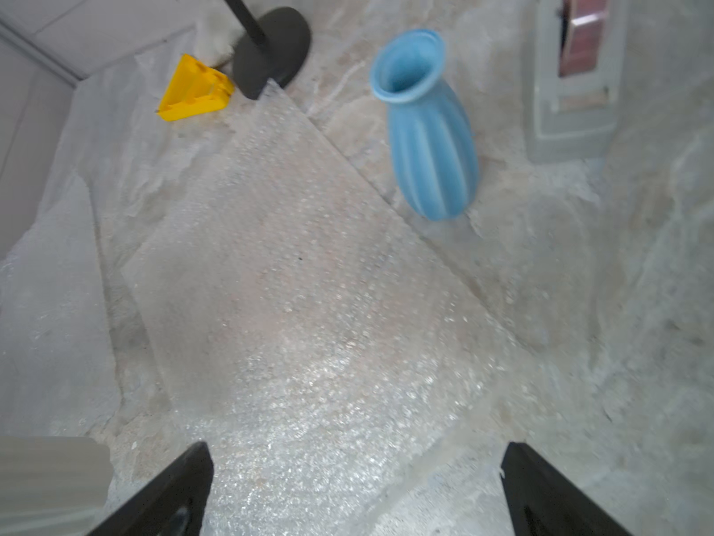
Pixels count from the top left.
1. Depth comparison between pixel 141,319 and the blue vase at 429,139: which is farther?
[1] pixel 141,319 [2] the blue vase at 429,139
[1]
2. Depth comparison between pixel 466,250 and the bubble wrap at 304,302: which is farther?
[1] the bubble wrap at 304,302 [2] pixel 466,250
[1]
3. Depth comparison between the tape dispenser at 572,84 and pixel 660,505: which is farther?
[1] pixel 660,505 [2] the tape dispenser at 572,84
[2]
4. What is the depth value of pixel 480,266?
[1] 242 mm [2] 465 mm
[1]
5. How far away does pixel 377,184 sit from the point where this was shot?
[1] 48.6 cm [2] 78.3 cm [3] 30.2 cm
[3]
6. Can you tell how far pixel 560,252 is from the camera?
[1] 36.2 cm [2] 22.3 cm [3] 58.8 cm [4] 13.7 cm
[2]
